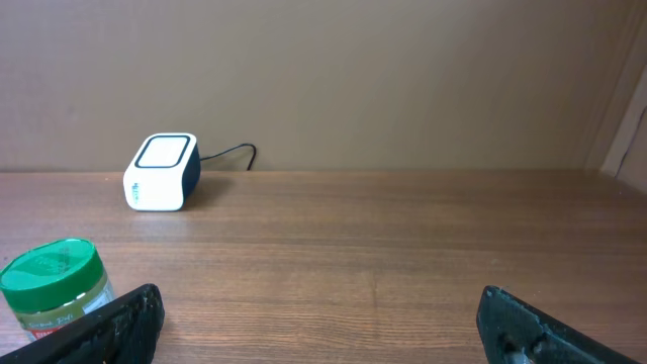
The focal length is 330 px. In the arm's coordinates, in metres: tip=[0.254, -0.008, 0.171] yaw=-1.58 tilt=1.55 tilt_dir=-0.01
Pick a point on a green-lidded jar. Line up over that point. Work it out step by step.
Green-lidded jar: at (55, 282)
Spot straight below the gripper: below the image
Error right in the image ≈ -0.205 m
Error up in the image ≈ 0.119 m
Image right, in the arm's axes = (cos(yaw), sin(yaw)) = (cos(-1.58), sin(-1.58)) = (-0.009, -1.000)
Image up, in the arm's axes = (-sin(yaw), cos(yaw)) = (1.000, -0.009)
Move = error right · image right + error up · image up = -0.205 · (-0.009, -1.000) + 0.119 · (1.000, -0.009) = (0.121, 0.204) m
Target = tip + move = (0.254, -0.008) + (0.121, 0.204) = (0.375, 0.196) m
Distance to move = √(0.121² + 0.204²) = 0.237 m
Lined up before moving (within 0.02 m)? 0.237 ≥ 0.02, so no
